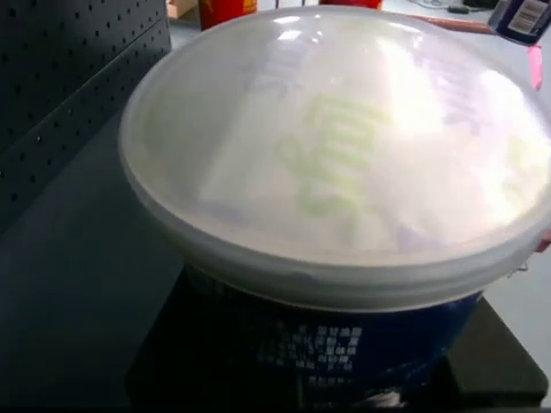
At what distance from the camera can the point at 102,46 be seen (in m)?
0.427

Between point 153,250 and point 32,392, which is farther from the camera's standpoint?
point 153,250

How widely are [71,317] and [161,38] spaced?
44.7 cm

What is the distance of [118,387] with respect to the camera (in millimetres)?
218

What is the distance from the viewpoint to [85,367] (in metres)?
0.226

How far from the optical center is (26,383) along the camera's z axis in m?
0.220

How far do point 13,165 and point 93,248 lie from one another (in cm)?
10.3

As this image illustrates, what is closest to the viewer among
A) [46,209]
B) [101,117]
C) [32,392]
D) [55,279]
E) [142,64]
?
[32,392]

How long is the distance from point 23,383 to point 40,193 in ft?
0.596

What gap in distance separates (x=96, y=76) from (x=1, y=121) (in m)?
0.140

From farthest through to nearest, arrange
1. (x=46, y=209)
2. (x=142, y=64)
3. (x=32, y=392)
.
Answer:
(x=142, y=64) → (x=46, y=209) → (x=32, y=392)

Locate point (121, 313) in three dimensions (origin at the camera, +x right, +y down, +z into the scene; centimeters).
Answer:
(-10.4, 7.3, 25.3)

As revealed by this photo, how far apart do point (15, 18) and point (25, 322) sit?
0.801ft

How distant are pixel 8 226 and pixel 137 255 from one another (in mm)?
117

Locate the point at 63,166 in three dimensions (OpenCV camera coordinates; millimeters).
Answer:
(-208, -39, 370)

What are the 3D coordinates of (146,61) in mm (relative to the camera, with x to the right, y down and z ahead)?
(-178, -199, 520)

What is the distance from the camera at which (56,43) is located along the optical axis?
0.356 metres

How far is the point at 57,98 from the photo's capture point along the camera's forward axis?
0.363 m

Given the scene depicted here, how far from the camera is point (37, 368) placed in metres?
0.226

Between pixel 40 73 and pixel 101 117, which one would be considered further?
pixel 101 117

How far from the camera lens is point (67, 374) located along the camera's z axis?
0.732 feet

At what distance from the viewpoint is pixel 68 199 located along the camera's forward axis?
33.7cm

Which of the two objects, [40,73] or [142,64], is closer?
[40,73]
